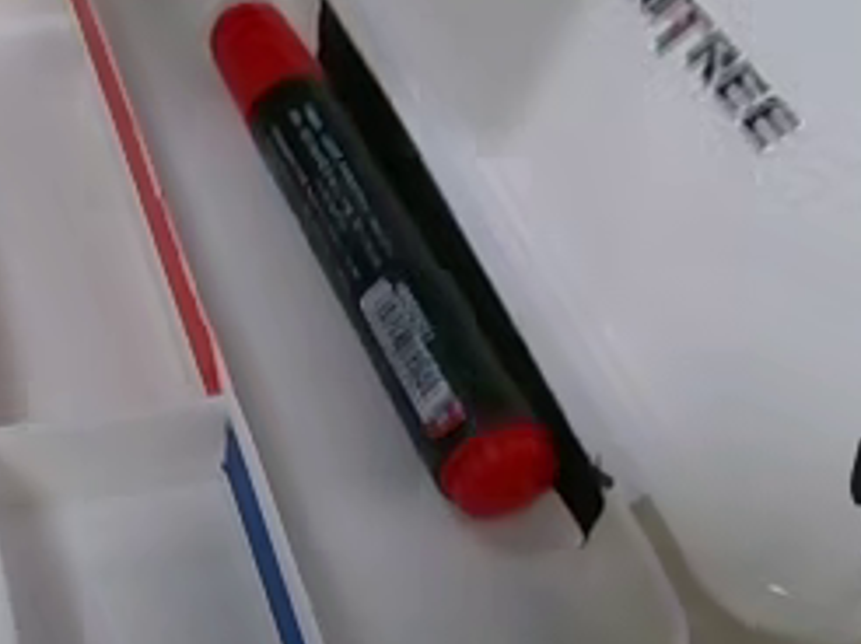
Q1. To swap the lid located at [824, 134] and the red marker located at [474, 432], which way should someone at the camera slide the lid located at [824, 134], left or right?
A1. left

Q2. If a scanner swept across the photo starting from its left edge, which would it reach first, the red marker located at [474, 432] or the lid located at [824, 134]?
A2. the red marker

